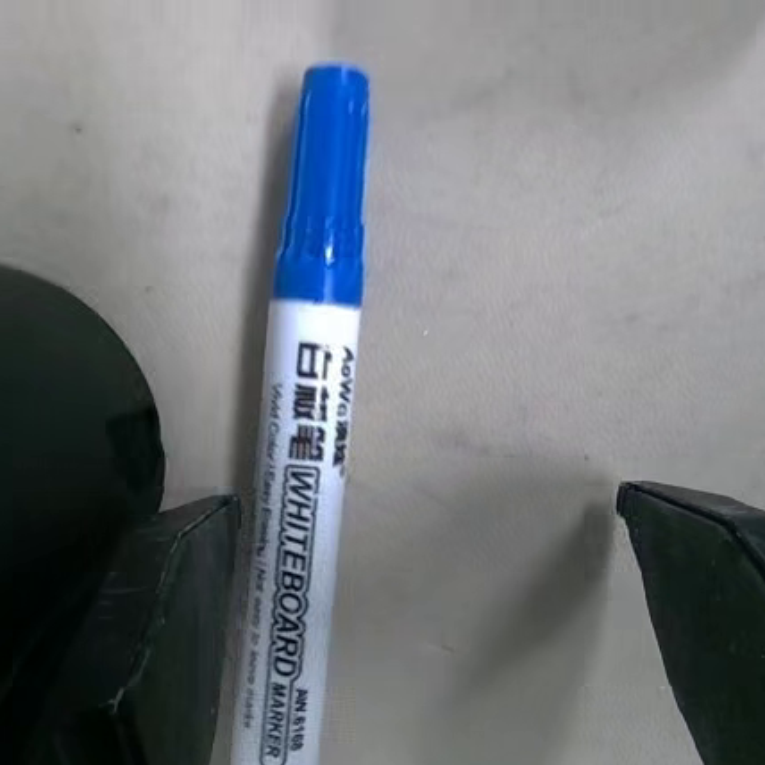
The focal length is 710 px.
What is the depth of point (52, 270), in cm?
10.7
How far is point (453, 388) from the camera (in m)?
0.108
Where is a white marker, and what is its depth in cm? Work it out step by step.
Pixel: (304, 483)
Opposite edges: (261, 431), (346, 440)
Span in the image = sqrt((346 - 261)**2 + (440 - 431)**2) = 85 px
Actual span ~ 1.3 cm
Depth = focal length * actual span / span in the image = 710 * 1.3 / 85 = 10.9 cm
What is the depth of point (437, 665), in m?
0.116
